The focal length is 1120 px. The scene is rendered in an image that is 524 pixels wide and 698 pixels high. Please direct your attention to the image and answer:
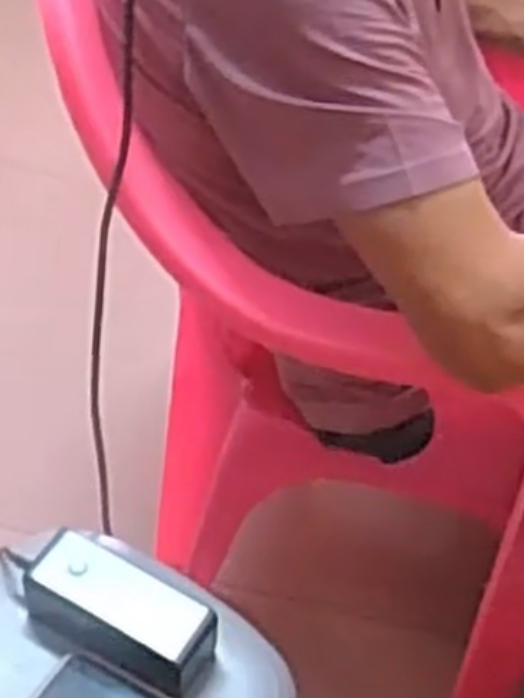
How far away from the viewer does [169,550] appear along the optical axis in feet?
3.626

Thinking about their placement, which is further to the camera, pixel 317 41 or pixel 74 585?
pixel 74 585

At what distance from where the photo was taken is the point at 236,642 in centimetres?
79.0

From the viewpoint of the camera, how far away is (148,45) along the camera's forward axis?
70.4cm

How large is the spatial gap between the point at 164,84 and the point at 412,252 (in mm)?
198

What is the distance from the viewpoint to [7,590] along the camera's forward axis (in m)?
0.809

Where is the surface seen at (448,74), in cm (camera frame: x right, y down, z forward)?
(14.4, -21.2, 85.1)

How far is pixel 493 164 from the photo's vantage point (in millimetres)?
854

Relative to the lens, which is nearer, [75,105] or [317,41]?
[317,41]

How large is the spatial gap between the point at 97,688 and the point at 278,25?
452 mm

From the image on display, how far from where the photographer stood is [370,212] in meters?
0.667

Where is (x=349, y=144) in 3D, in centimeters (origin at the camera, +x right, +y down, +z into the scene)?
(5.1, -12.0, 65.0)

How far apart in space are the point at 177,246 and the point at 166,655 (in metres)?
0.277

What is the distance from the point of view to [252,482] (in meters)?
1.012

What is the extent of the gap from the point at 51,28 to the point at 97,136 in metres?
0.073

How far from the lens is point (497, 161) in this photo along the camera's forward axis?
0.859 m

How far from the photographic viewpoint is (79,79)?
2.338ft

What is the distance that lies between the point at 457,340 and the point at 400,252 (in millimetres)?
63

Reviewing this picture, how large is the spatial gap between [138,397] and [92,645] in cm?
69.5

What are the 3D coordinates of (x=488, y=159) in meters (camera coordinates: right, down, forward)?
(0.176, -0.147, 0.858)
